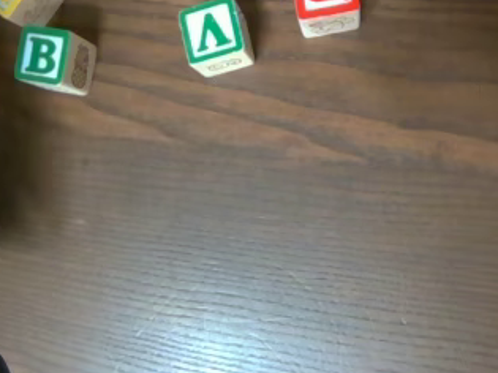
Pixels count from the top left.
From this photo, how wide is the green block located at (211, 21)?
about 3.1 centimetres
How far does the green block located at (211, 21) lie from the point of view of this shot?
about 25.7 centimetres
